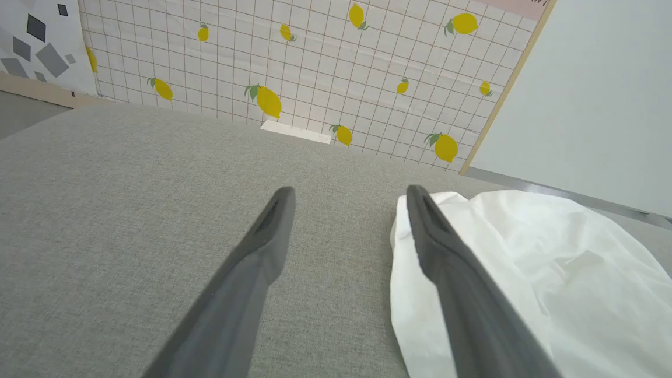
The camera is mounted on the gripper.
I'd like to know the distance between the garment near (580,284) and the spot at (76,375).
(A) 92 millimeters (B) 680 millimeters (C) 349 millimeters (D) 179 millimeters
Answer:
C
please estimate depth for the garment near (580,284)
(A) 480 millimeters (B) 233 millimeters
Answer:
B
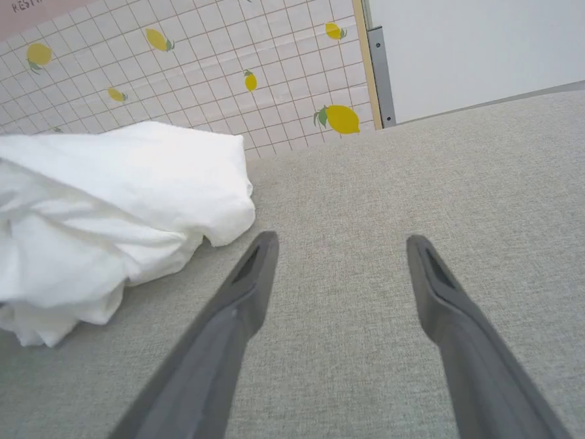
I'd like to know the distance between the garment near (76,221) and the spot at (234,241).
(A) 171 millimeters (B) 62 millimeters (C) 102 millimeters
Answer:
C
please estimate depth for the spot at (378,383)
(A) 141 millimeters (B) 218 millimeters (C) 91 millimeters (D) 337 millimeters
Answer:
A
